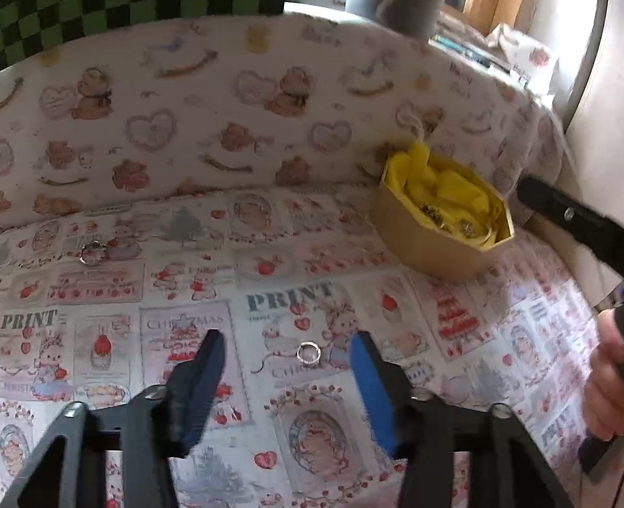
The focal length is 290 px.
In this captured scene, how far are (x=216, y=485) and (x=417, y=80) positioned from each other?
0.286m

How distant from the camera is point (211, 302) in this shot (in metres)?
0.158

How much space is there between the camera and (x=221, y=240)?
18.9cm

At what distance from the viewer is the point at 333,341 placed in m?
0.157

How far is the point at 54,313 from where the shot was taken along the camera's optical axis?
0.122 m

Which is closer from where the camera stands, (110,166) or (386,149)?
(110,166)

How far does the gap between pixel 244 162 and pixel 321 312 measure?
0.125m

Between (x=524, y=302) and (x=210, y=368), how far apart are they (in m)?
0.255

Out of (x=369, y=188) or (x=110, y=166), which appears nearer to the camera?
(x=110, y=166)

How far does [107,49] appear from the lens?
0.342 ft

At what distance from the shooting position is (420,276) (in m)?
0.203

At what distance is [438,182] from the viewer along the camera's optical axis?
24.7 centimetres

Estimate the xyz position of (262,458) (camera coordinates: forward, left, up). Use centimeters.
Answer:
(10.9, 2.1, -9.5)

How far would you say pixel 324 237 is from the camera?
0.685 feet

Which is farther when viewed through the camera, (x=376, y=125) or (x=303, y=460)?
(x=376, y=125)

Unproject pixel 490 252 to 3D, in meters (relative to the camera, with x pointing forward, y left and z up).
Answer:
(0.183, -0.130, 0.002)

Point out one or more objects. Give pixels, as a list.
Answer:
- small silver ring (308, 353)

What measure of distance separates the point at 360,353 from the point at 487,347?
13.0 cm
